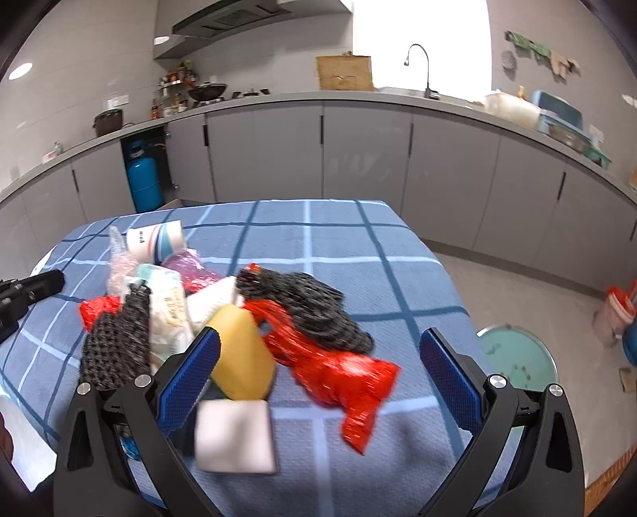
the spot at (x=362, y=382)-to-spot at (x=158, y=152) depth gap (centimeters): 140.8
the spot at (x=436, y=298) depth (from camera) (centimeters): 27.3
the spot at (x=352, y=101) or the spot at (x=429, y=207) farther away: spot at (x=429, y=207)
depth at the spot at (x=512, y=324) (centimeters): 80.1
